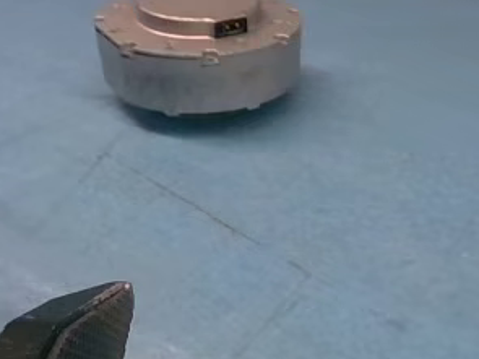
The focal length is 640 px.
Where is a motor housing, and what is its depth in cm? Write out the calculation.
Pixel: (198, 75)
Endpoints: (98, 49), (301, 49)
Size in pixels = 301 - 98 = 203 px
Physical size ≈ 9.7 cm
Distance from the camera = focal length × physical size / size in pixels = 640 × 9.7 / 203 = 30.6 cm
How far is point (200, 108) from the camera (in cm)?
30.3
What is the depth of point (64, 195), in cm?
26.8
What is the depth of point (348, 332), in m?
0.205
